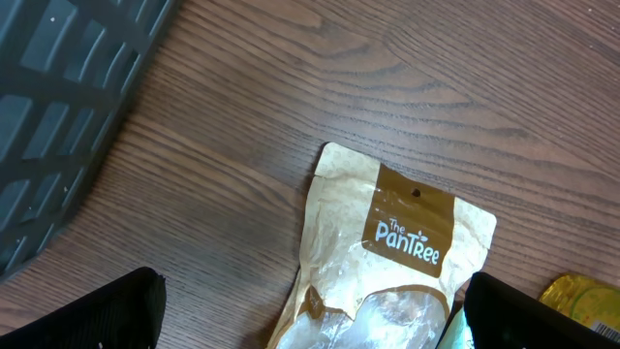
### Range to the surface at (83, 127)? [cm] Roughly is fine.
17 cm

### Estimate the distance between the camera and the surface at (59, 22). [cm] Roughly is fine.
12 cm

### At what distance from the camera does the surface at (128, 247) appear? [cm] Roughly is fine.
23 cm

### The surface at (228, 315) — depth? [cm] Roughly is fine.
24 cm

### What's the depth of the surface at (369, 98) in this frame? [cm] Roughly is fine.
24 cm

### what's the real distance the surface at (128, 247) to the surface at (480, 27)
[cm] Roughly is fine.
31 cm

